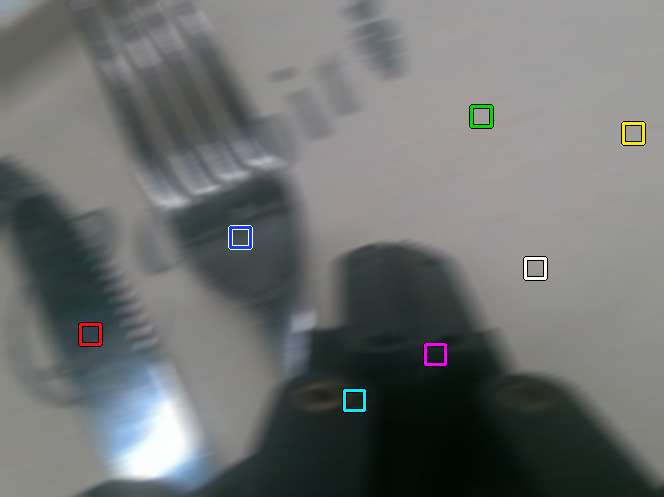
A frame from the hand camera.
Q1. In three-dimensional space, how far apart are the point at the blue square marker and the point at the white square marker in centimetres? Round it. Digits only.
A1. 6

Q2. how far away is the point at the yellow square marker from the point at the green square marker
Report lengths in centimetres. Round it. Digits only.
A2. 3

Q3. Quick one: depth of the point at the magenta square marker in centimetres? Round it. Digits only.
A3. 7

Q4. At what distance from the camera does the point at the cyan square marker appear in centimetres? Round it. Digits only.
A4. 7

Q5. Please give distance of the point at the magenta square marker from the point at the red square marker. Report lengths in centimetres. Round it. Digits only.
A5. 7

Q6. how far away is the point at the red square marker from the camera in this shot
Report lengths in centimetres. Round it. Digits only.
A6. 11

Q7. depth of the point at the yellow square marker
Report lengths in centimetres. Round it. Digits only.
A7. 13

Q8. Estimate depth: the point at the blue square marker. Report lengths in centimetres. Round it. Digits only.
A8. 12

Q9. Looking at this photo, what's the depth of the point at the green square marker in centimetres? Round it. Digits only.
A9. 13

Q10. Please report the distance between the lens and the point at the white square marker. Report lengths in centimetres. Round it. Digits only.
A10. 12

